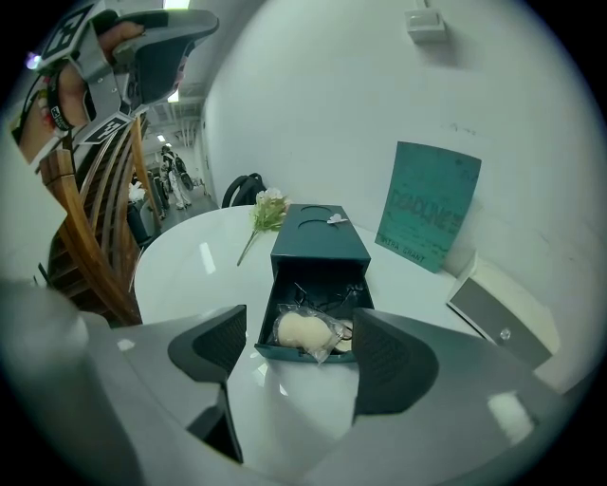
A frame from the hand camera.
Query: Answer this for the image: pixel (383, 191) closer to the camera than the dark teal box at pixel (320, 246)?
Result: no
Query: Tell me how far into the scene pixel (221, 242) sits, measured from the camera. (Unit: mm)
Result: 349
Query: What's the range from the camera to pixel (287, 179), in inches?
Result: 26
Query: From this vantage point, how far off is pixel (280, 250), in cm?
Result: 21
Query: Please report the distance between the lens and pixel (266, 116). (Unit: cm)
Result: 60
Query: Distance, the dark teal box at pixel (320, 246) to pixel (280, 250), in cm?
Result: 6
